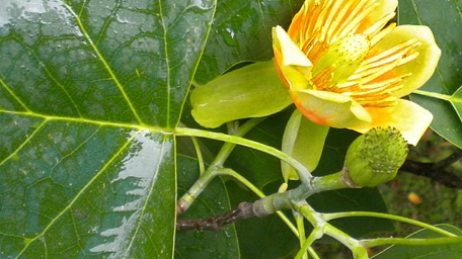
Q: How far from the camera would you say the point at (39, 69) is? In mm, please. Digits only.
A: 353
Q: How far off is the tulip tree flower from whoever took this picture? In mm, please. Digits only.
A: 360
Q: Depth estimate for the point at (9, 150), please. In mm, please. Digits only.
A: 350
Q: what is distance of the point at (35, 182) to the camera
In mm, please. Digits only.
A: 350
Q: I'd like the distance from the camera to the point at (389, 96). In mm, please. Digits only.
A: 369
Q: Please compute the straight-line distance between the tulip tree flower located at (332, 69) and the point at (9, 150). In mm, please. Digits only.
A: 106
